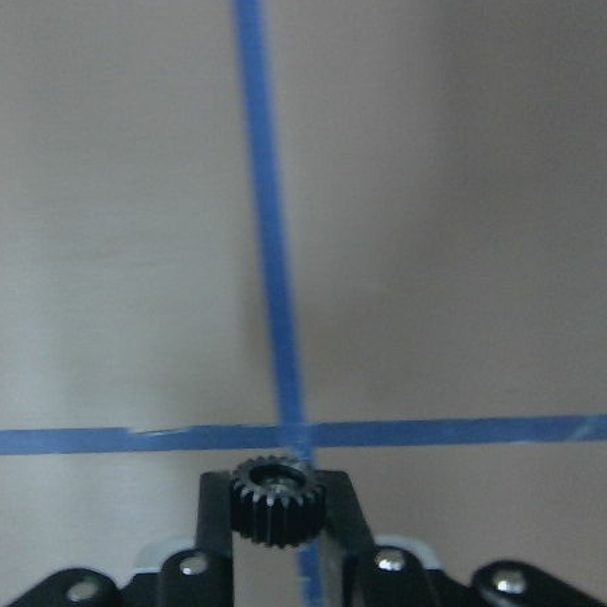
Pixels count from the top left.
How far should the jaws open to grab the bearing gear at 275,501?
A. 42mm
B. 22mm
B. 22mm
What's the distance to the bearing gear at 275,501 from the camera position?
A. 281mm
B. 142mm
B. 142mm
